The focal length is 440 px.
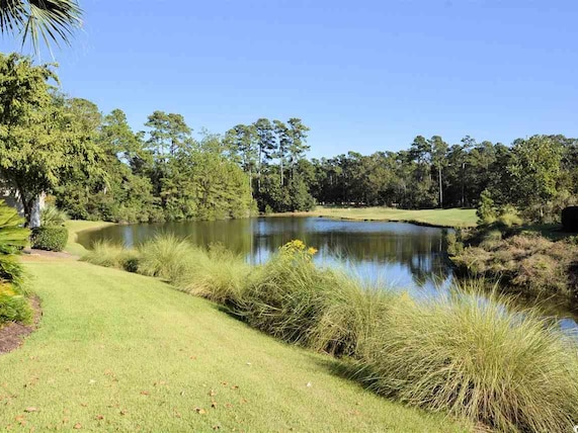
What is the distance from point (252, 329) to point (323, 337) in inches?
55.1

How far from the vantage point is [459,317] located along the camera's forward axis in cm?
431

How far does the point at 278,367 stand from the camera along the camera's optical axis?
482 cm

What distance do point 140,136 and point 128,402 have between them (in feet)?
188

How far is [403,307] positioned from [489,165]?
62.3 m

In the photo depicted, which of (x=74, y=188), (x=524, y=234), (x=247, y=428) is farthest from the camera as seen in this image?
(x=74, y=188)

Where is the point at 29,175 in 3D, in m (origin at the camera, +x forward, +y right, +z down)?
(15.36, -9.11, -1.44)

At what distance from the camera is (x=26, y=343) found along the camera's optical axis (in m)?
4.72

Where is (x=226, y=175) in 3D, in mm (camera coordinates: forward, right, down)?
(59191, -8461, -5520)

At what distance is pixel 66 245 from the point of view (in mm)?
20097

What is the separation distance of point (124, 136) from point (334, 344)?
49159 millimetres

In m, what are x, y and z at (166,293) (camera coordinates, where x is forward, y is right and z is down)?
(8.77, -2.45, 1.55)

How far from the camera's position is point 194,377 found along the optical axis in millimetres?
4073

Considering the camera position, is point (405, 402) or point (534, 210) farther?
point (534, 210)

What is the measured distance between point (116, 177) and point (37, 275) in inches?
1703

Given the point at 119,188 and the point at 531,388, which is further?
the point at 119,188

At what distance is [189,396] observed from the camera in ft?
12.0

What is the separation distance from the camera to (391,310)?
5.61m

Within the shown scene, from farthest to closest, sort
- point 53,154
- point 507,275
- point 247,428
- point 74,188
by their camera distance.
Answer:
point 74,188 > point 507,275 > point 53,154 > point 247,428

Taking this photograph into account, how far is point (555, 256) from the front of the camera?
16.8m

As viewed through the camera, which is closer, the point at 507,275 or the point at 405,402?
the point at 405,402

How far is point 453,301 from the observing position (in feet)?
15.6

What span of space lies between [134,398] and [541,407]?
3.36 metres
